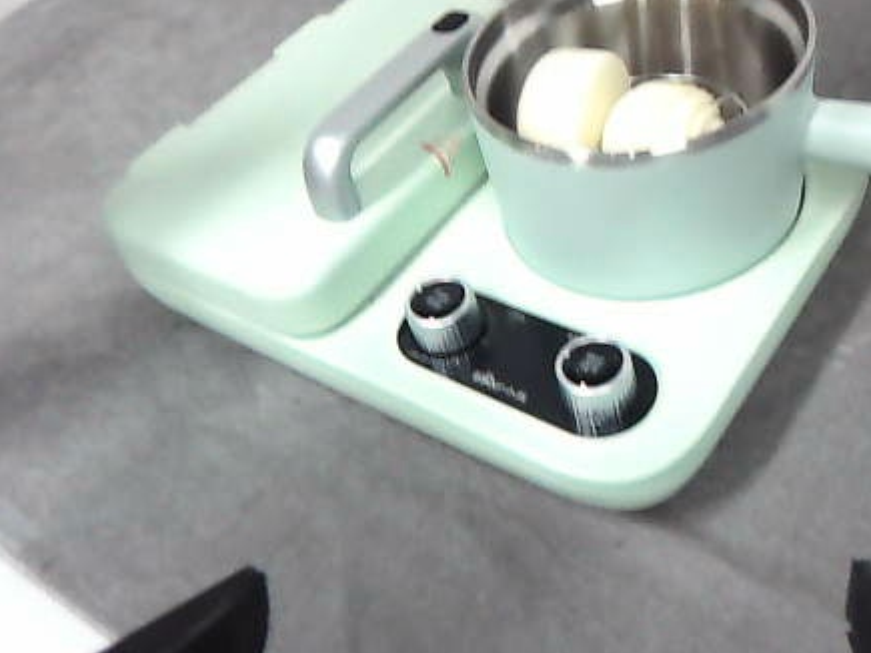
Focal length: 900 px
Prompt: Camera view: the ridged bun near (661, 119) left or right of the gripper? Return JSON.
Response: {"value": "right"}

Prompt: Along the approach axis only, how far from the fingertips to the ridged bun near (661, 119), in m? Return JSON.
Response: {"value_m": 0.312}

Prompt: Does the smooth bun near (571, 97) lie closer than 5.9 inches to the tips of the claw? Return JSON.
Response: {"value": false}

